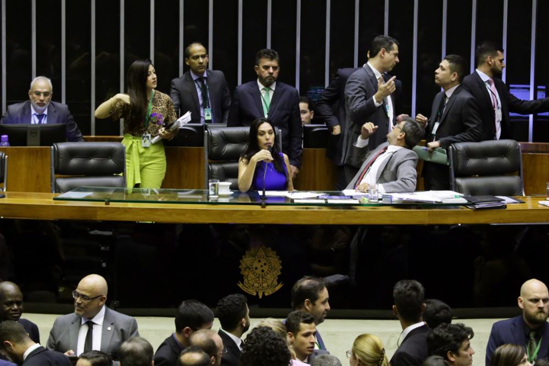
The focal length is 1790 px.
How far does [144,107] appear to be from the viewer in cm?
1391

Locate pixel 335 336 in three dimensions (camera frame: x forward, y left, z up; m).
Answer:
(10.63, -0.36, -0.91)

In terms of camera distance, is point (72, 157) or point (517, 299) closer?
point (517, 299)

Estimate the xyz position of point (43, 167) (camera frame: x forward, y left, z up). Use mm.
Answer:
(14500, 1867, 124)

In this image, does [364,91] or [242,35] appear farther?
[242,35]

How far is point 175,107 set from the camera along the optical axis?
1608 centimetres

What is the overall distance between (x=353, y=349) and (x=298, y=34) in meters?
12.8

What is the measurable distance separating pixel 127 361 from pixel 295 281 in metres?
3.77

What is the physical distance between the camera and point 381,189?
11789 millimetres

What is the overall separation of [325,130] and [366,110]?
67.7 inches

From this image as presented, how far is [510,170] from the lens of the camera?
508 inches

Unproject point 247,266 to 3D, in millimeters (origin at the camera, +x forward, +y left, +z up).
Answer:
(10922, 162, -508)

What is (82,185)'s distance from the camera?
12820 mm

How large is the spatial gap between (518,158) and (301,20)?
7393 mm

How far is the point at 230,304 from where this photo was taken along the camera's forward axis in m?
8.58

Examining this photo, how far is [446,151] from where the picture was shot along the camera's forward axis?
13570 mm

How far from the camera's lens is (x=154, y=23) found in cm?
2005

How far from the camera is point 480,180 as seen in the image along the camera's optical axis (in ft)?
41.7

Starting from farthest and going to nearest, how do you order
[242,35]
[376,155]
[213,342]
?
[242,35] → [376,155] → [213,342]

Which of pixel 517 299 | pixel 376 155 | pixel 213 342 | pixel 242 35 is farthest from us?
pixel 242 35

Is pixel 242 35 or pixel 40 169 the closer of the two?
pixel 40 169

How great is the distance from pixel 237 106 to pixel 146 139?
1087 mm

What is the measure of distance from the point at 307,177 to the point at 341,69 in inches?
38.7
